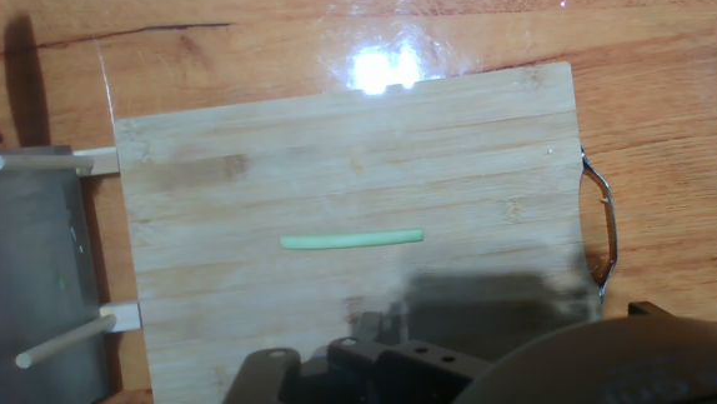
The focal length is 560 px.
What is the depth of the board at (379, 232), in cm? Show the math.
Actual span ≈ 32.2 cm
Endpoints: (136, 264), (577, 207)
Span in pixels = sqrt((577 - 136)^2 + (264 - 207)^2) = 445 px
Distance = focal length * actual span / span in pixels = 560 * 32.2 / 445 = 40.5 cm
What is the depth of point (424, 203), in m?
0.409
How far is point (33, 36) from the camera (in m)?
0.425
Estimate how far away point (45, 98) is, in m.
0.426
